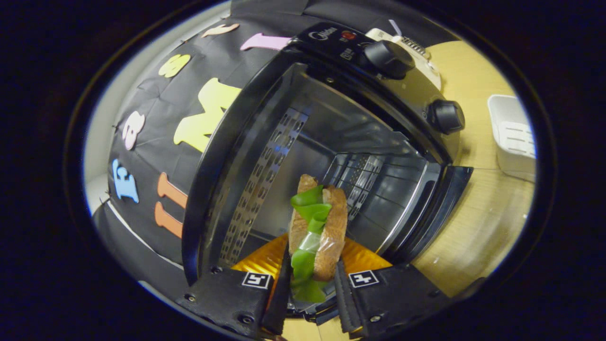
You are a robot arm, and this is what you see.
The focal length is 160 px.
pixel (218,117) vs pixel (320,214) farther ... pixel (218,117)
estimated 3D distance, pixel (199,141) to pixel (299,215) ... 59.7cm
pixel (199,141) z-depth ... 49.0cm
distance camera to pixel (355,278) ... 6.1cm
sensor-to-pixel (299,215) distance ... 10.8cm
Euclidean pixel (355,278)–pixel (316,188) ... 7.7cm
